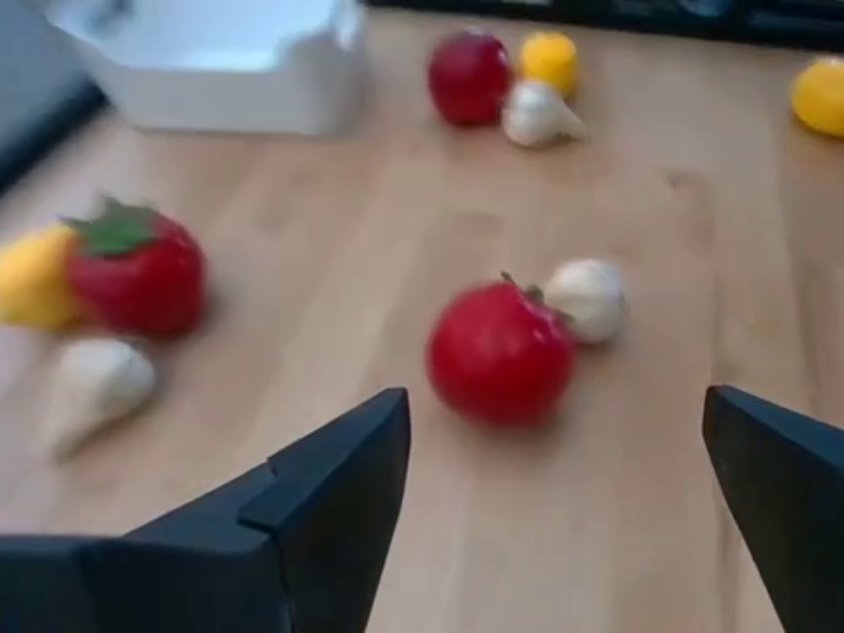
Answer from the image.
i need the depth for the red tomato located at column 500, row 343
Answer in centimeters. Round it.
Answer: Approximately 25 centimeters
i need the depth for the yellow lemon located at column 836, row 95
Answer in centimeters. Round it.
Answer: Approximately 42 centimeters
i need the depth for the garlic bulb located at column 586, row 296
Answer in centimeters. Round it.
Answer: Approximately 29 centimeters
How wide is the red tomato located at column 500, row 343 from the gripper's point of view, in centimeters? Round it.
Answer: Approximately 7 centimeters
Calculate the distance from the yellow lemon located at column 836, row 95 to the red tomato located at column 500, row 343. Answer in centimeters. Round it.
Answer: Approximately 35 centimeters
